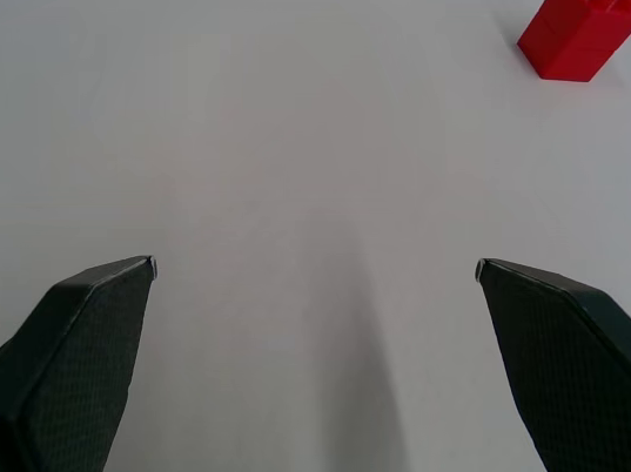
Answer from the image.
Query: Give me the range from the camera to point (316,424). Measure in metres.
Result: 0.111 m.
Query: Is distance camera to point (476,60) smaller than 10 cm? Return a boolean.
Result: False
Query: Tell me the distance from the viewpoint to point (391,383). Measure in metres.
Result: 0.121 m.
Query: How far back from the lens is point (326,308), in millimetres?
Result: 131 mm.
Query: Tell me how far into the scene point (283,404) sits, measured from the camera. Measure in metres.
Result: 0.112 m.
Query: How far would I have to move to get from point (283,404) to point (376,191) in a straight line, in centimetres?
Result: 8.1 cm.
